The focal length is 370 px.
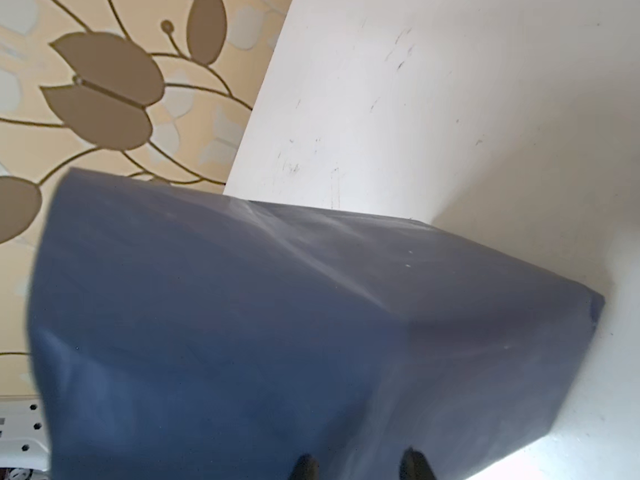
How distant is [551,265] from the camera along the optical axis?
0.196 meters

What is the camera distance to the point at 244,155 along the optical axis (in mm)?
597

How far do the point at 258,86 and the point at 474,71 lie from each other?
50.7 centimetres

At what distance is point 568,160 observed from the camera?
20.1 centimetres

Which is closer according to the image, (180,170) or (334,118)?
(334,118)

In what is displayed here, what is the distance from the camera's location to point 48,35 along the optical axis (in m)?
0.564

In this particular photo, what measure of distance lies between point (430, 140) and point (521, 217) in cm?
9.8

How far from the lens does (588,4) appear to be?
0.211 m

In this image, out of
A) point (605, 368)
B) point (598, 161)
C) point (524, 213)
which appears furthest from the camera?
point (524, 213)

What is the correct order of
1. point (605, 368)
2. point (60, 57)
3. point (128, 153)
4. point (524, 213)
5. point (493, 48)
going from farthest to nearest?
point (128, 153) → point (60, 57) → point (493, 48) → point (524, 213) → point (605, 368)

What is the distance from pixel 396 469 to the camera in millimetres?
108

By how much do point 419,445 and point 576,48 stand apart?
225mm

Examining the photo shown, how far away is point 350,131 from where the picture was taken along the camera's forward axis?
372 mm

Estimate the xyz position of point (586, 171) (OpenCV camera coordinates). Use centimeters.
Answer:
(14.4, -3.4, 19.2)

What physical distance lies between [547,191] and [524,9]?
12.1cm

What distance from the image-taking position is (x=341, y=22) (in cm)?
43.6

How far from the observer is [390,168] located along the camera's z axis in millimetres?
313

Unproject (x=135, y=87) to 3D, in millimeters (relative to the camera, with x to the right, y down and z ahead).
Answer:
(-285, -220, 630)

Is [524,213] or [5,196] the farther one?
[5,196]

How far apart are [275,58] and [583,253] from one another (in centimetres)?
51.5

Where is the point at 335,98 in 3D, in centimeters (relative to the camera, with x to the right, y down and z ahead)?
(1.9, -13.9, 40.8)

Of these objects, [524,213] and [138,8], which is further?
[138,8]

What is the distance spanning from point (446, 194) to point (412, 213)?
0.031 m
